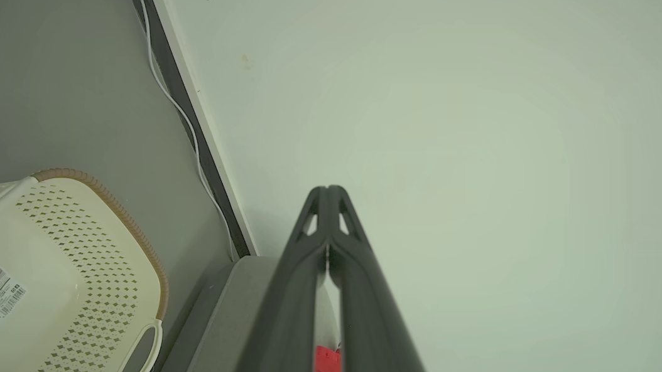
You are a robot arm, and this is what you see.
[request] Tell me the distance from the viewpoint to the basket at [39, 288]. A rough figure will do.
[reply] The camera depth at the basket at [39, 288] is 37 cm.
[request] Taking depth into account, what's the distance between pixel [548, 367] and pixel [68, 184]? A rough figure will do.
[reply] The 3D distance between pixel [548, 367] and pixel [68, 184] comes to 135 cm.
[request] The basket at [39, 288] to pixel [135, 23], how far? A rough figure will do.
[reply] Going straight from the basket at [39, 288] to pixel [135, 23] covers 45 cm.
